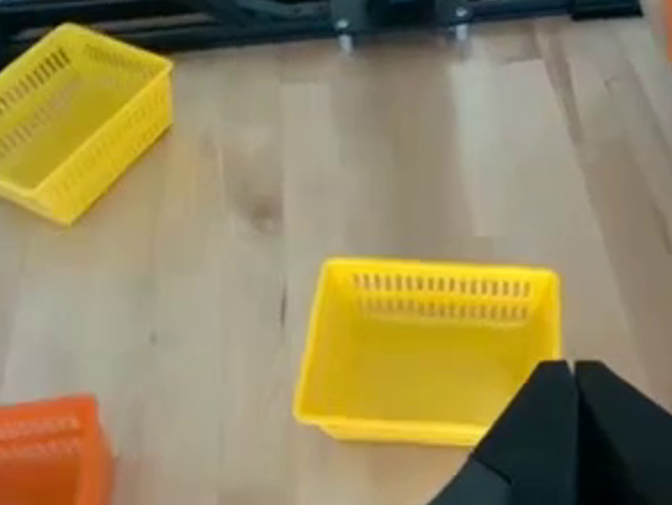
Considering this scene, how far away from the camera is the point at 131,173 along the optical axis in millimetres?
649

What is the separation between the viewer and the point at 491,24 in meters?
0.710

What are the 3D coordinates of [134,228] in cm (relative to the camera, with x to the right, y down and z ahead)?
(-15.0, -1.8, 61.2)

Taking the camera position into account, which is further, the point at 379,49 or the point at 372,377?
the point at 379,49

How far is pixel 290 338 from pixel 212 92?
0.272 m

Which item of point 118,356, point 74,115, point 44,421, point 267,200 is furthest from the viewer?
point 74,115

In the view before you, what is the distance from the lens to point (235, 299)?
55.7 centimetres

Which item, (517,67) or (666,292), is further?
(517,67)

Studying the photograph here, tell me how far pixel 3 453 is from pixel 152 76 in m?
0.310

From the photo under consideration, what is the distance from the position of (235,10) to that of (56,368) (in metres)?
0.347

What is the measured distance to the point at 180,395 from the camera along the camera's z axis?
51.7cm

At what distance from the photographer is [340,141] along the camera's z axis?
639 mm

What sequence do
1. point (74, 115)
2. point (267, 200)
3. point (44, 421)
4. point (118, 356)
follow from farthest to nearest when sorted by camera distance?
point (74, 115)
point (267, 200)
point (118, 356)
point (44, 421)

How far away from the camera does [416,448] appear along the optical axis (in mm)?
466

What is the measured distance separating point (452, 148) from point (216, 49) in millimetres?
256

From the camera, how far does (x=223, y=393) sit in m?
0.512

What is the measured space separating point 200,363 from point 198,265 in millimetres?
85

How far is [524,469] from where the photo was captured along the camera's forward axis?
69 millimetres

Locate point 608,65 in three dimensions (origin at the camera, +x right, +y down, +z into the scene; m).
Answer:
(0.252, -0.175, 0.655)

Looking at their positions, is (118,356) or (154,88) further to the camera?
(154,88)

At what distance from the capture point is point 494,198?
57.9cm

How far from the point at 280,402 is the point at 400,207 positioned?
0.594 ft

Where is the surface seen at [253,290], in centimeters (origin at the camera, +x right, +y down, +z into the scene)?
(-5.7, 2.8, 55.9)
